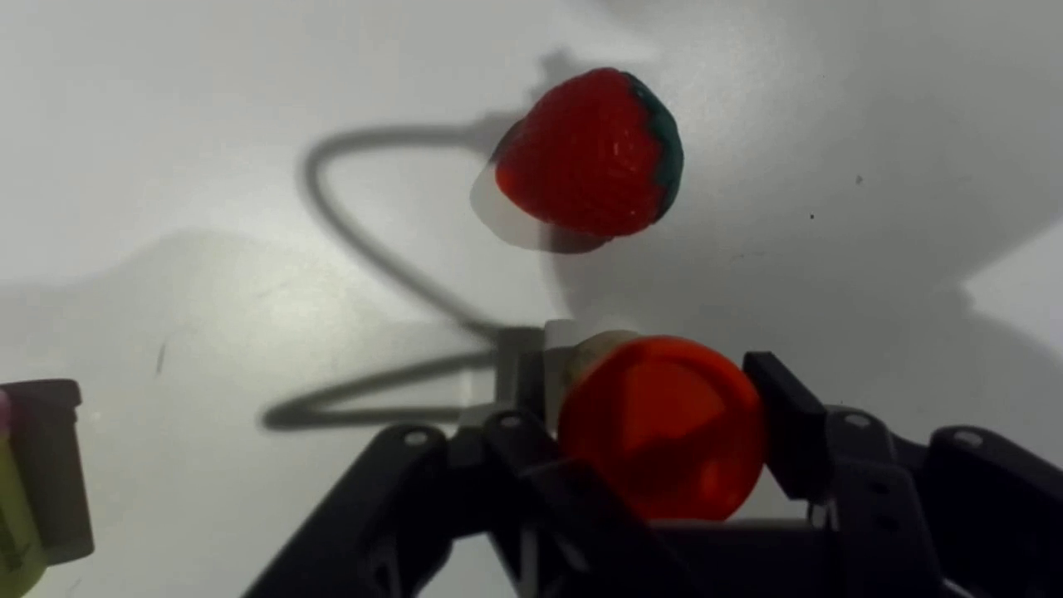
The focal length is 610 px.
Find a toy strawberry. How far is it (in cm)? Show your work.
Pixel: (594, 159)
Opposite edges: (535, 104), (659, 218)
Size in pixels = sqrt((659 - 535)**2 + (218 - 104)**2) = 168 px
Actual size ~ 4.4 cm
Depth = focal length * actual size / size in pixels = 610 * 4.4 / 168 = 16.0 cm
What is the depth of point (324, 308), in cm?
19.0
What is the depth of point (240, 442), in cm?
19.3
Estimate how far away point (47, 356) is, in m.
0.19
